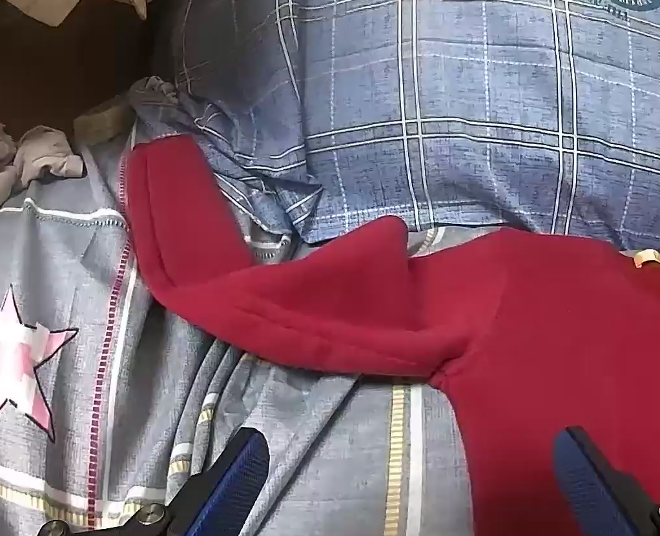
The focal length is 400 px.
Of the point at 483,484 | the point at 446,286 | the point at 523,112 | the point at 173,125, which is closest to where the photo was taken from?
the point at 483,484

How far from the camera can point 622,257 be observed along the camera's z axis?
0.310 metres

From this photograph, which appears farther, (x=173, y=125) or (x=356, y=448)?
(x=173, y=125)

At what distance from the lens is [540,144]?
337 millimetres

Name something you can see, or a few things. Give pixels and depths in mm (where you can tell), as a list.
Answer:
- grey sheet [17, 462]
- pink star [10, 365]
- big blue plaid pillow [502, 94]: 340 mm

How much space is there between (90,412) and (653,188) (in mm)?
502

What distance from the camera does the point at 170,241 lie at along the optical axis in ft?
1.025

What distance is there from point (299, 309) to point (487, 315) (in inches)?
4.55

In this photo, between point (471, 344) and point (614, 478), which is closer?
point (614, 478)

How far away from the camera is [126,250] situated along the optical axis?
0.280 meters

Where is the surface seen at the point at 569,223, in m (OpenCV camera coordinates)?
(0.237, -0.051, 0.355)

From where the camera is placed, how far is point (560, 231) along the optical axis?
0.362 m

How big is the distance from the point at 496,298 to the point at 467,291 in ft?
0.082

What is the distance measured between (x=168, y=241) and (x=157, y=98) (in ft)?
0.696

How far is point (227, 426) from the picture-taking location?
22.8cm

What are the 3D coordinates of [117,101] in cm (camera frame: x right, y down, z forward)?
(-26.6, -20.6, 41.4)

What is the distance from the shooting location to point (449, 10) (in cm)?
34.0

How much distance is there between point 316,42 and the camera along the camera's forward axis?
0.397 meters
